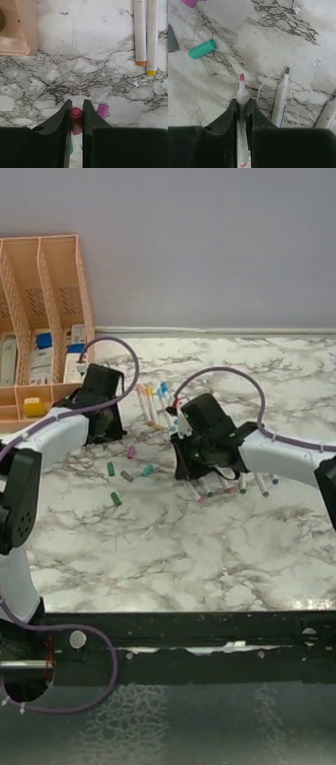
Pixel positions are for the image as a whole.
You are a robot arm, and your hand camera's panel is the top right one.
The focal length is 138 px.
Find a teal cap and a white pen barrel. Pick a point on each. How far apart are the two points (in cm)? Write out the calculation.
Teal cap: pixel (203, 48), depth ≈ 14.9 cm
White pen barrel: pixel (241, 89), depth ≈ 13.3 cm
Difference across the image ≈ 6.1 cm
Depth difference = 14.9 - 13.3 = 1.6 cm
Total distance = sqrt(difference across the image^2 + depth difference^2) = sqrt(6.1^2 + 1.6^2) = 6.3 cm
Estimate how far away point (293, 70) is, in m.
0.143
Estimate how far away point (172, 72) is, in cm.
17.6
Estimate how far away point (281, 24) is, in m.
0.134
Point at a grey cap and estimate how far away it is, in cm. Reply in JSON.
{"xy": [168, 38], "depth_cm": 15.6}
